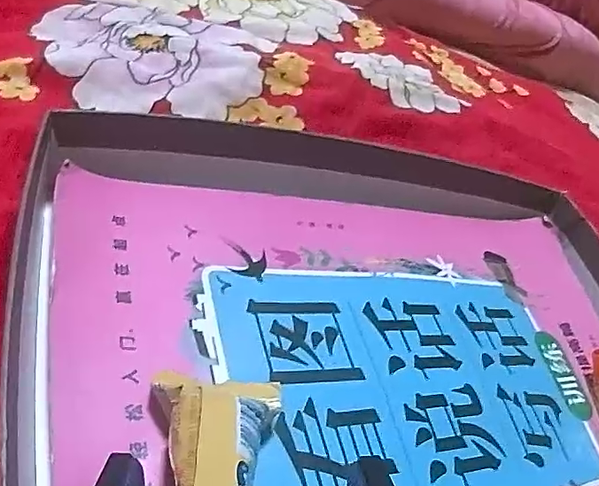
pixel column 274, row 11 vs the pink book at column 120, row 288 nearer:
the pink book at column 120, row 288
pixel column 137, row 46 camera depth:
0.322 meters
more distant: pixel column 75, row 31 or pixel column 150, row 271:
pixel column 75, row 31
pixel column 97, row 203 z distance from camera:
0.211 meters
